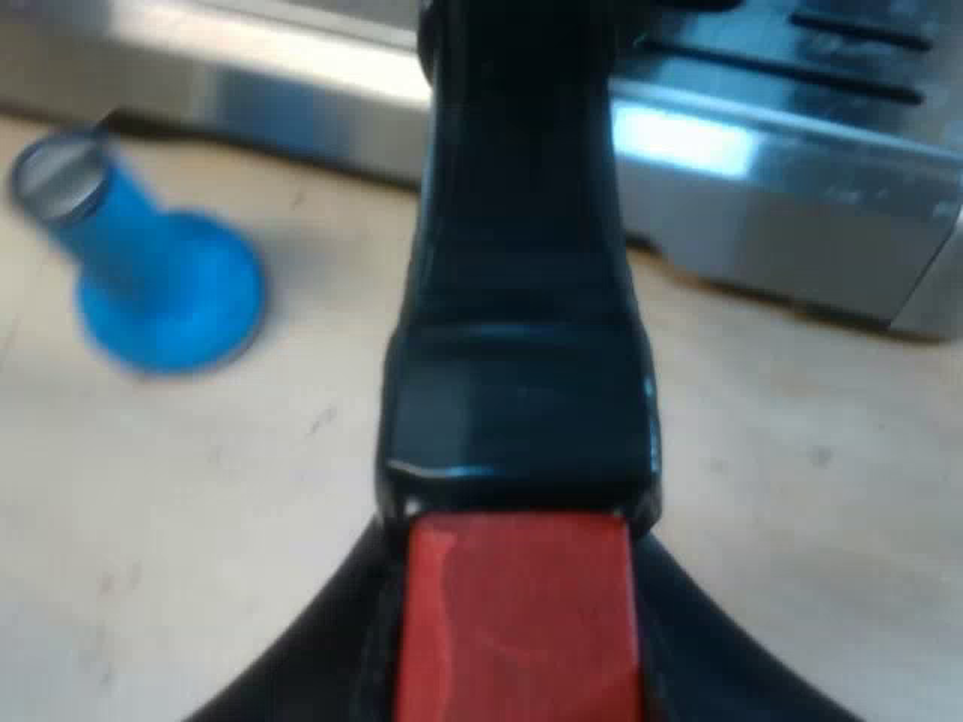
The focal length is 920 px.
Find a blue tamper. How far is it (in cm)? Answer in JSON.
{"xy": [172, 282], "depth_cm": 23.1}
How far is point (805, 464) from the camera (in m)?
0.246
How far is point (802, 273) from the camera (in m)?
0.232
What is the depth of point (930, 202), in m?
0.209
